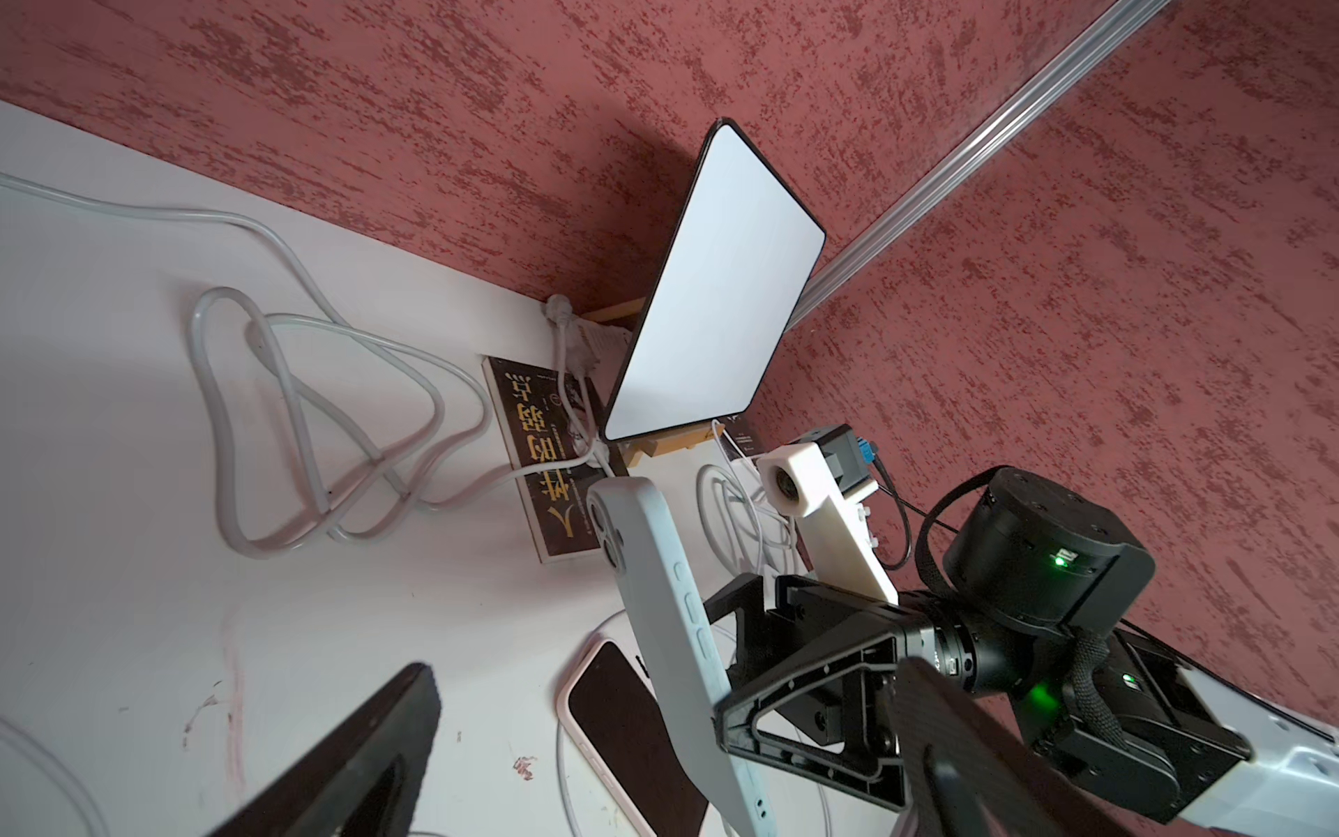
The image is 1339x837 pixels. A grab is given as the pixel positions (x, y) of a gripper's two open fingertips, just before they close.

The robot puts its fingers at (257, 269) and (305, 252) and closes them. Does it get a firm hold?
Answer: Yes

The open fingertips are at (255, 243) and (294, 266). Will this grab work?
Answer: No

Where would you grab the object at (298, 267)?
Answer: [[257, 265], [301, 252]]

